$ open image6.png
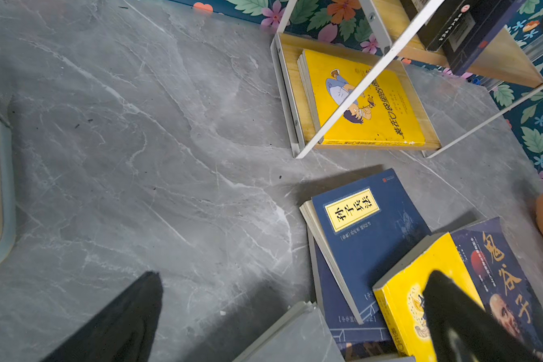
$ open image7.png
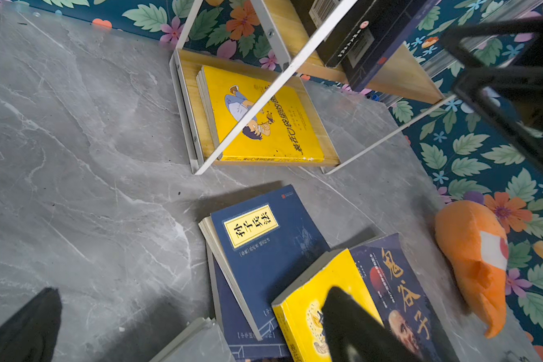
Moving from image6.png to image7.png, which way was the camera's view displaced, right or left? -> right
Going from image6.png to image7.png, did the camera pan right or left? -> right
